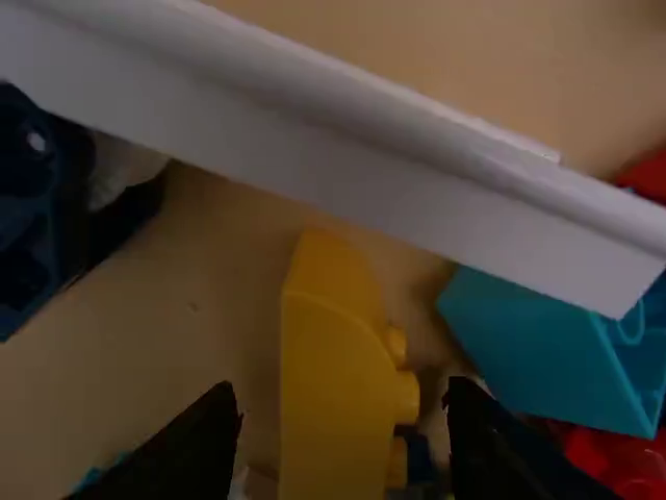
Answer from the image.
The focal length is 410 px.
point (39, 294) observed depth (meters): 0.059
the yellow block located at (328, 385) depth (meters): 0.067
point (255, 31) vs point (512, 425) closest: point (255, 31)
